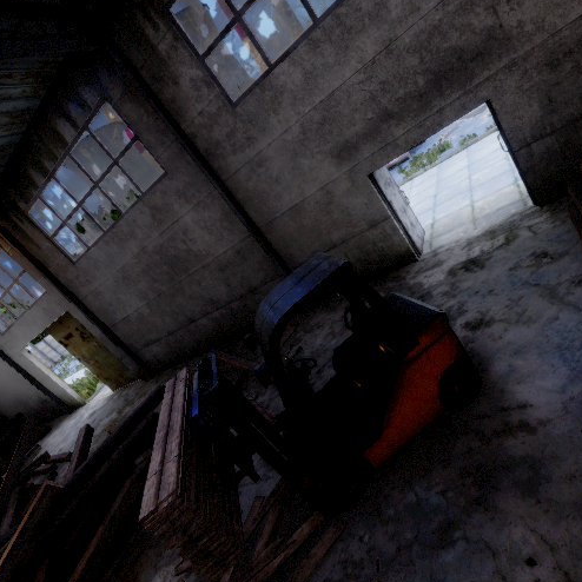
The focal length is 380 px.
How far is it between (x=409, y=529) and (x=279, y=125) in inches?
282

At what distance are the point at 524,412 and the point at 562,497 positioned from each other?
962 millimetres

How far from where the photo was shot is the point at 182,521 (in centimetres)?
307

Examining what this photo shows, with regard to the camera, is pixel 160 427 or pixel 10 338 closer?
pixel 160 427

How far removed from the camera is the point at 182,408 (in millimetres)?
4384

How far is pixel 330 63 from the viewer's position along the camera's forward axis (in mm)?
6838

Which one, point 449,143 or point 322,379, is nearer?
point 322,379

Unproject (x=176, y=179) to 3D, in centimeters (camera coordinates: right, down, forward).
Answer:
(-279, -270, 928)

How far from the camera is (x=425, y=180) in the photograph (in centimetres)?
1305

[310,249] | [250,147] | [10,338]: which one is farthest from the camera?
[10,338]

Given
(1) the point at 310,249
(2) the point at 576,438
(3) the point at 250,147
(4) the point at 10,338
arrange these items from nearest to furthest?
(2) the point at 576,438 → (3) the point at 250,147 → (1) the point at 310,249 → (4) the point at 10,338

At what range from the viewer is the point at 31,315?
49.7 ft

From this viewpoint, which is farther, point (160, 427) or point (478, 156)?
point (478, 156)

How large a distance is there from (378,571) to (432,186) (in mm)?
11059

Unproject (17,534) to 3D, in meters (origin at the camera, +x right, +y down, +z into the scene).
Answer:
(-3.83, 3.40, 5.18)

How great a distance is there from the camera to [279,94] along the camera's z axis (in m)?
7.42

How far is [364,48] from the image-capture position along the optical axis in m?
6.56

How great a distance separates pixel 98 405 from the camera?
16573mm

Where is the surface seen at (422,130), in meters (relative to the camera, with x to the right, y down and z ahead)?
(2.39, -2.91, 6.94)

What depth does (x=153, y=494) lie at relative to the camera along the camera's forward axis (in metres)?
3.22

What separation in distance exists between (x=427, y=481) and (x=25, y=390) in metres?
22.2

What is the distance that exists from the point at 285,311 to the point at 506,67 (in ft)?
18.2

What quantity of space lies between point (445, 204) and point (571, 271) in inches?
215
